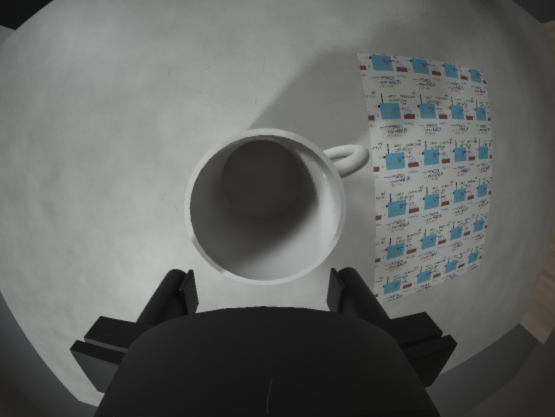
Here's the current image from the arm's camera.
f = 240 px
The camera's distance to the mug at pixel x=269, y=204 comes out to 22.6 centimetres.
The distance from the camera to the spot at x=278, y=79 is 19.9 centimetres.
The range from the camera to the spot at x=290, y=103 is 20.6 centimetres.
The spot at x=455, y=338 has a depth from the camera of 33.3 centimetres.
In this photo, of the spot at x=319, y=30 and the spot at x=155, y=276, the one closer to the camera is the spot at x=319, y=30.
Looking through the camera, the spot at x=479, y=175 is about 24.3 centimetres away.
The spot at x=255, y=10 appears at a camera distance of 17.7 centimetres.
